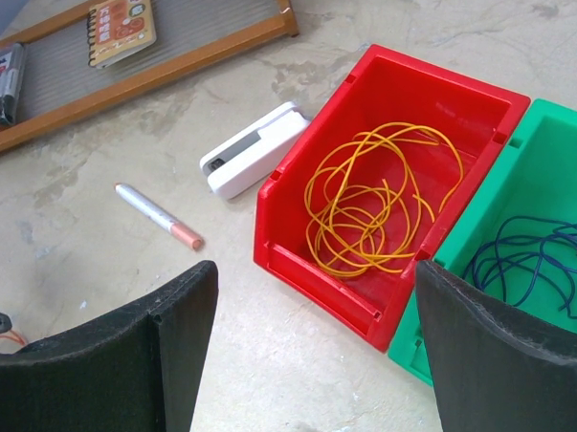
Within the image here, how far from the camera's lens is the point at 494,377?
0.08m

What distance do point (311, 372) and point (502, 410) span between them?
241 millimetres

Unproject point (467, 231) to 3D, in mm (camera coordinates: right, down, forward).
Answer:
(100, 9, 225)

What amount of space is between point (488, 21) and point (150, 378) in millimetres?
414

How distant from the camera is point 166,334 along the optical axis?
0.10m

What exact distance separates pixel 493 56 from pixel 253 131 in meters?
0.22

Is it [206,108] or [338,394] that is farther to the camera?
[206,108]

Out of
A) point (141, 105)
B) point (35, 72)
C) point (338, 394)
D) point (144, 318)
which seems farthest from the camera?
point (35, 72)

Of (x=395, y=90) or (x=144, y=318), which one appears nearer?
(x=144, y=318)

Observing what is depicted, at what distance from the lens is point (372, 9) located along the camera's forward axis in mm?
426

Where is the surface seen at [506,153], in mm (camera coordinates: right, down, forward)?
(129, -37, 236)

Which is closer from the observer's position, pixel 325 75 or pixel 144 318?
pixel 144 318

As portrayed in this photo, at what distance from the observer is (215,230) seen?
1.244 feet

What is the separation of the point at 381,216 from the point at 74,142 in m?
0.37

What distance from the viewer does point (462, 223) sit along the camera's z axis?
8.99 inches

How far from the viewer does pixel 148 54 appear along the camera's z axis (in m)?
0.49

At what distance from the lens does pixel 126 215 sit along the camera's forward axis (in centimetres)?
42.1

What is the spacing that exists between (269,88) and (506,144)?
25.5cm

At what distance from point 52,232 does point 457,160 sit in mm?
401

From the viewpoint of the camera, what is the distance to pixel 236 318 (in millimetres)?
339

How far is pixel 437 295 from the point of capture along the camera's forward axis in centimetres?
11.8

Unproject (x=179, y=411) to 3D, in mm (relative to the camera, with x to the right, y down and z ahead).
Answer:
(-29, 51, 110)

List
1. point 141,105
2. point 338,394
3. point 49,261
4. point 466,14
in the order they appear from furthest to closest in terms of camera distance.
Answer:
point 141,105
point 49,261
point 466,14
point 338,394
